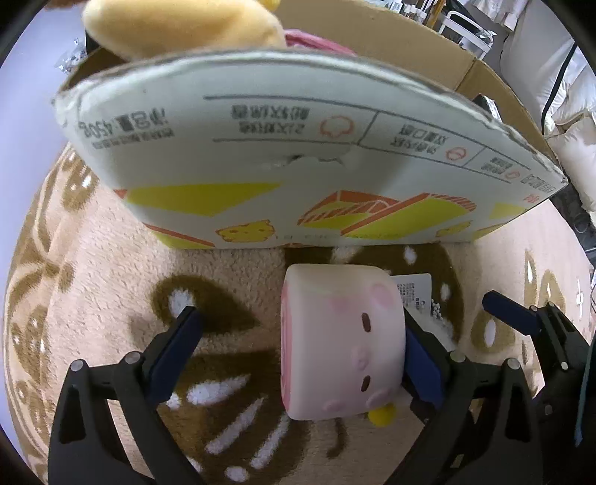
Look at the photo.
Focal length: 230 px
the cardboard box located at (284, 149) depth from viewpoint (meters)	0.052
the rug located at (112, 284) distance from viewpoint (meters)	0.115
true distance the rug located at (112, 284) to the cardboard box located at (284, 149) (meters)	0.143
z offset the surface at (226, 341) from the surface at (423, 185) (meters)	0.046
sensor-to-surface at (374, 228) distance (meters)	0.111
